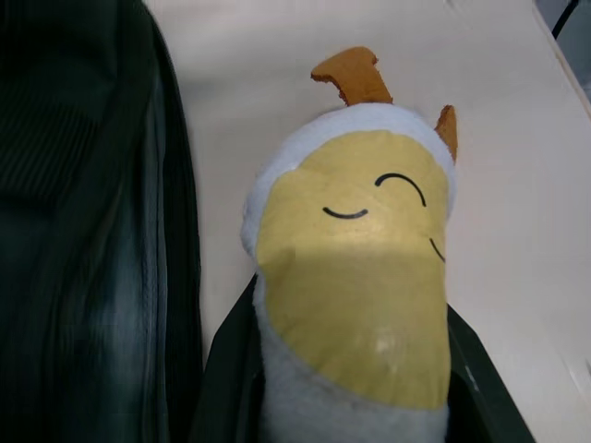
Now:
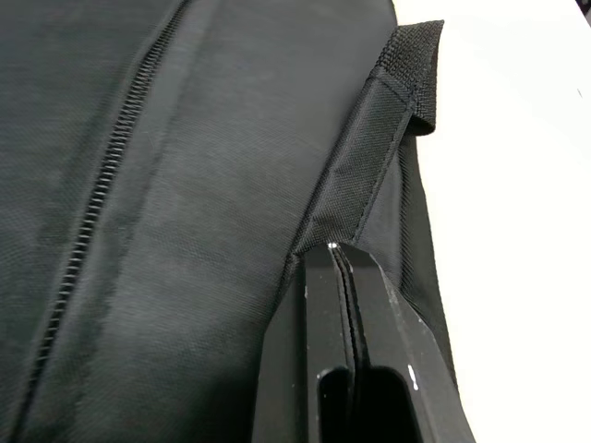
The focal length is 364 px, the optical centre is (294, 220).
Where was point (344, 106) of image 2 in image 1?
out of view
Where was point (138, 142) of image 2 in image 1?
out of view
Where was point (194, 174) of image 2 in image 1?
out of view
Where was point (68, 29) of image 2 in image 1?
out of view
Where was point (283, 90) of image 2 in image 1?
out of view
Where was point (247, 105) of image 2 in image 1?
out of view
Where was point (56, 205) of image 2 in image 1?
out of view
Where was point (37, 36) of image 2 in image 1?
out of view
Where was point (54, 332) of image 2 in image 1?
out of view
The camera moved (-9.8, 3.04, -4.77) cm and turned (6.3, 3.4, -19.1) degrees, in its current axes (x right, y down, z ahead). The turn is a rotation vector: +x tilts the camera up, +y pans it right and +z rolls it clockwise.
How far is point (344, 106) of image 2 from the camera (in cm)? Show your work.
Match in image 1: out of view, so can't triangulate
Estimated depth ≈ 12.4 cm
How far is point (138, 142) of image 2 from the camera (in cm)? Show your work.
Match in image 1: out of view, so can't triangulate
Estimated depth ≈ 9.2 cm
